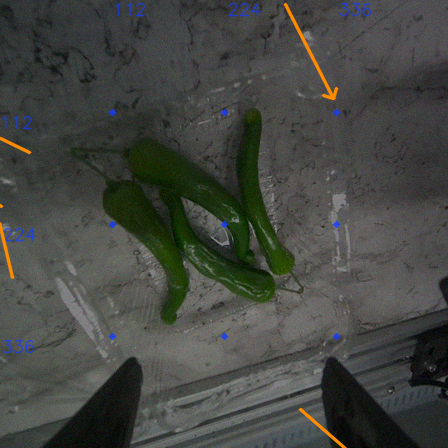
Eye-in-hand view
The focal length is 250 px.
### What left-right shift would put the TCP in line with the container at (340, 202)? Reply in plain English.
Taken left-right from the claw, the container at (340, 202) is located 8.5 cm right.

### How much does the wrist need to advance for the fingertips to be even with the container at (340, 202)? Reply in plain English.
The gripper's remaining advance to be level with the container at (340, 202) is 11.0 cm.

